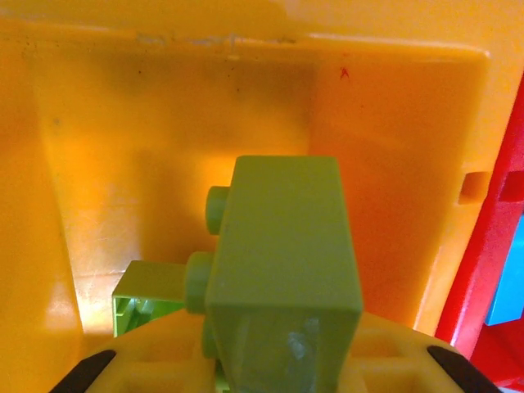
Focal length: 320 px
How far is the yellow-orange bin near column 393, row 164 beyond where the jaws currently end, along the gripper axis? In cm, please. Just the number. 1
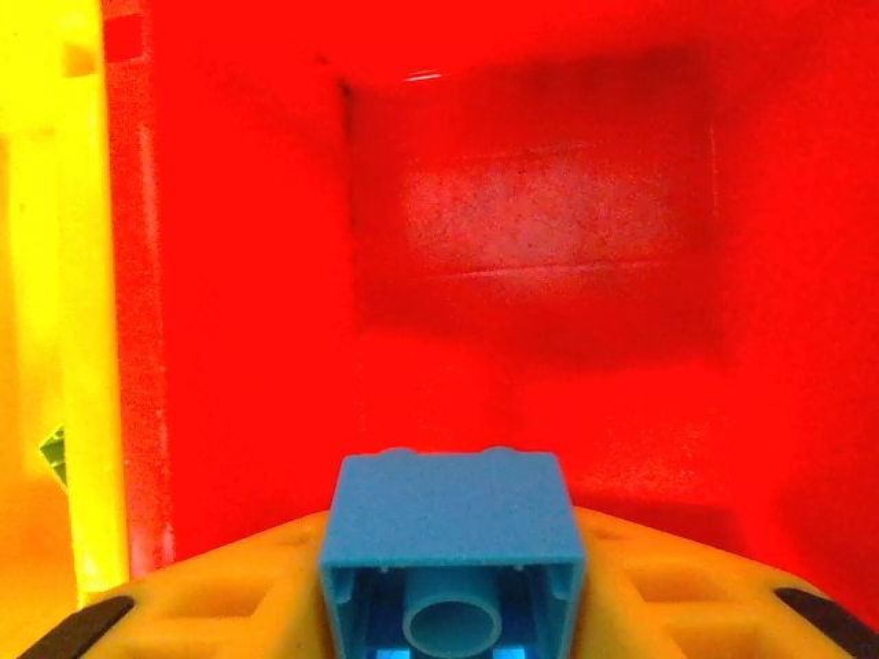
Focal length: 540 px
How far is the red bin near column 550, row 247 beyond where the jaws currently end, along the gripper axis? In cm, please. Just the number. 7
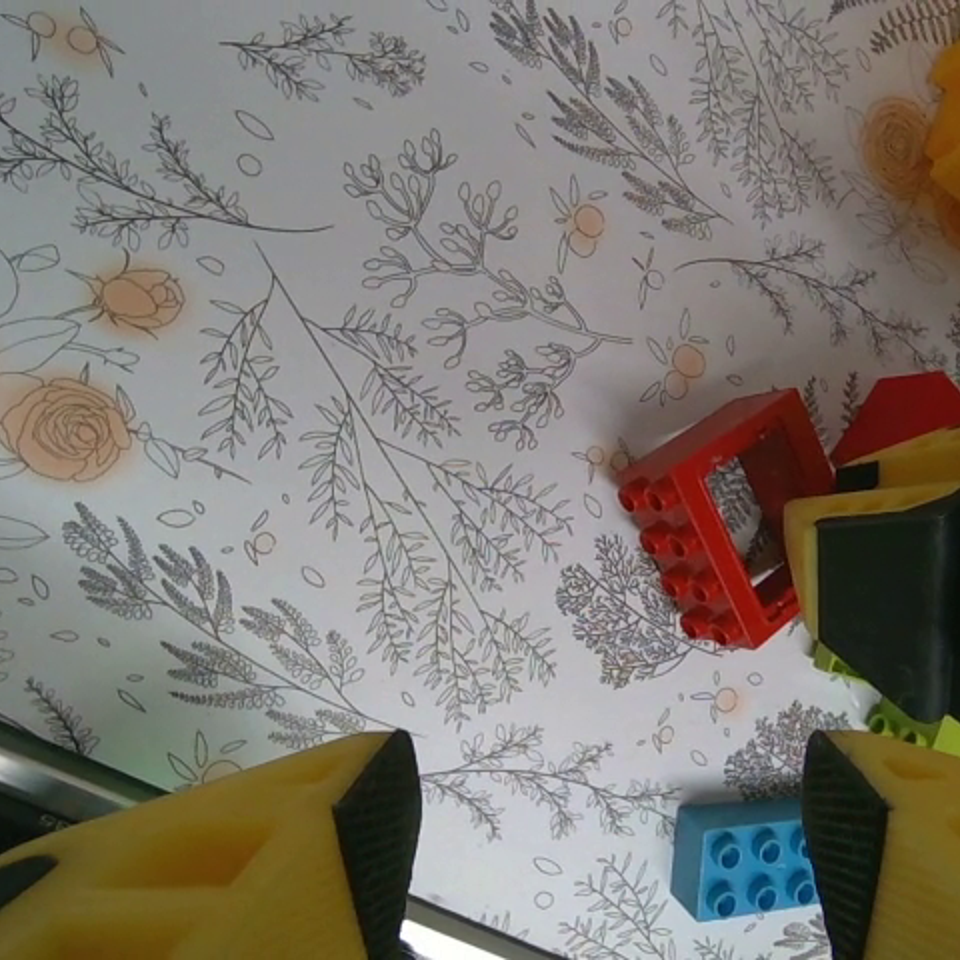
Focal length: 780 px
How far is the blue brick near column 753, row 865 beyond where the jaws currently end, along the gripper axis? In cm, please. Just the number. 11
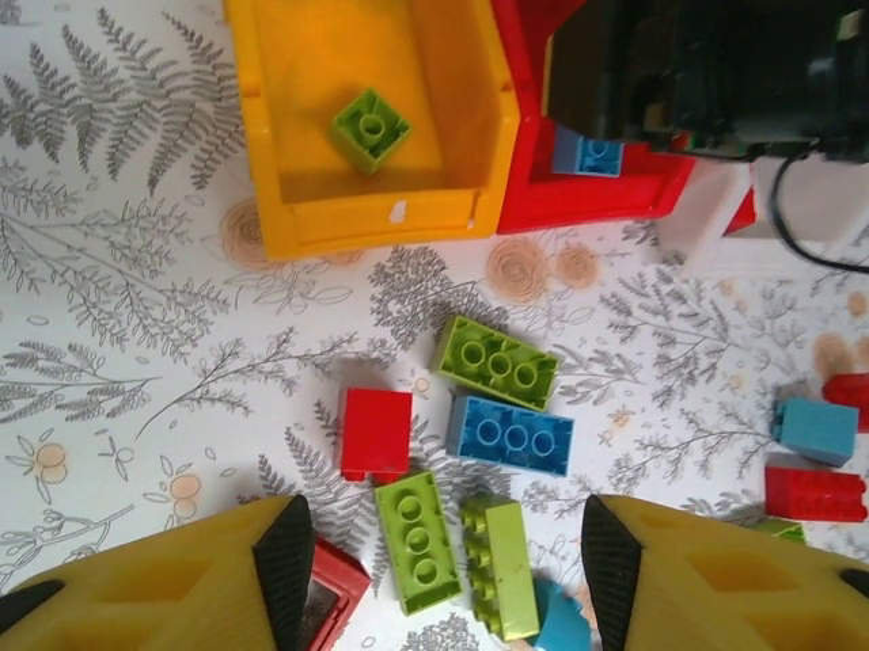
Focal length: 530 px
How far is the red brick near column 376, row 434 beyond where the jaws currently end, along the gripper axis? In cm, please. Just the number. 13
